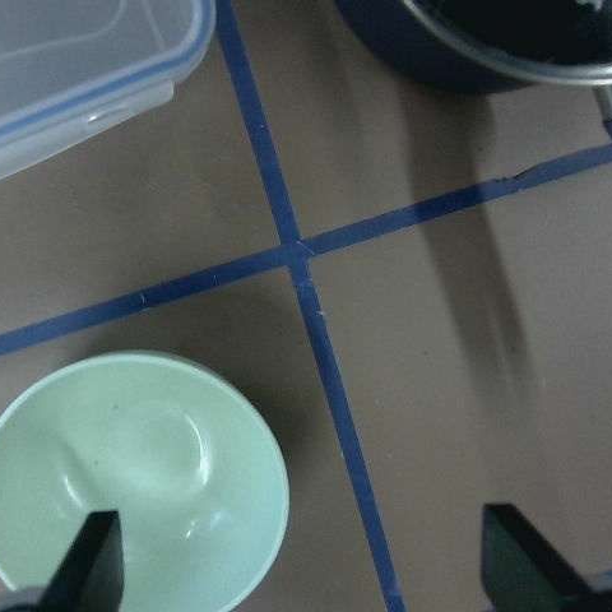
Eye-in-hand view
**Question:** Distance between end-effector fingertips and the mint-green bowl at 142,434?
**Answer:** 158 millimetres

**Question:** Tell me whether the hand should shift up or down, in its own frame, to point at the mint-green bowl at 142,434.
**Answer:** down

